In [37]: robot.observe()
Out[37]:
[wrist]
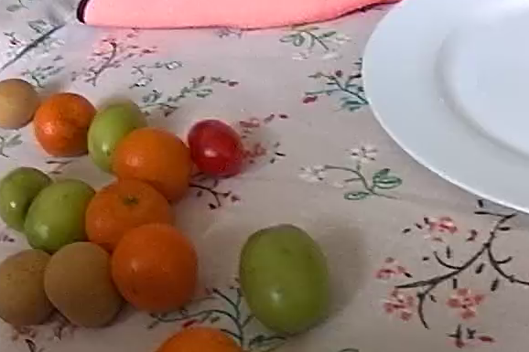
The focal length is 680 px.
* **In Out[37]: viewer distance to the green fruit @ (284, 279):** 20 cm
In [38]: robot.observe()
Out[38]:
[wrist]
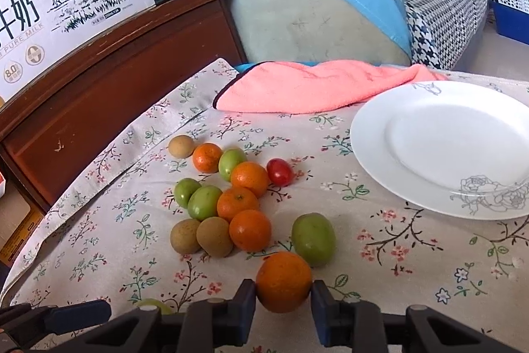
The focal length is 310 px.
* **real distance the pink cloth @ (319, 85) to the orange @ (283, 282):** 27 cm
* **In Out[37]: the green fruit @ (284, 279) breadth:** 3 cm
